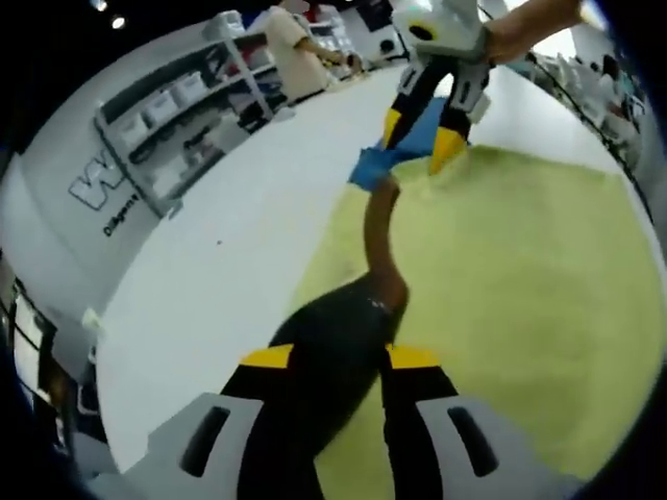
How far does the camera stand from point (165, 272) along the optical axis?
32.5 centimetres

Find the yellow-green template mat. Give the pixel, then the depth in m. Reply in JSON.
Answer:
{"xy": [500, 302], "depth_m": 0.112}

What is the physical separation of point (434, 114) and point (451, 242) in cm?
32.1

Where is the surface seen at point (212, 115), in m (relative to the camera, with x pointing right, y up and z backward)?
(-1.530, 1.639, -2.000)

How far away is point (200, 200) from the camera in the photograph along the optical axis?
1.657ft

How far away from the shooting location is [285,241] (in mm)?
237

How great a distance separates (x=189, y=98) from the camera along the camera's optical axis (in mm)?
1295

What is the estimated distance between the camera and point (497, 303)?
0.369 feet

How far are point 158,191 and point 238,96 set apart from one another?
177.5 cm

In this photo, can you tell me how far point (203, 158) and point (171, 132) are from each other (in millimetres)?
789

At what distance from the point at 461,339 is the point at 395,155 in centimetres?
21.3

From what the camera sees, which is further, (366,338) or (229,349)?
(229,349)

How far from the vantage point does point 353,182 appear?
220 millimetres

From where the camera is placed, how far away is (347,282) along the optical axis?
0.534 feet

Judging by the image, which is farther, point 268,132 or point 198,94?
point 198,94

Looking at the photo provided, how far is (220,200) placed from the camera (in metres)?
0.425

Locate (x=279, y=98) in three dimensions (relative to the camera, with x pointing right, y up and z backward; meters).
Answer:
(-0.747, 1.930, -2.273)

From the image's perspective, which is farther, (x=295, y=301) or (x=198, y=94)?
(x=198, y=94)
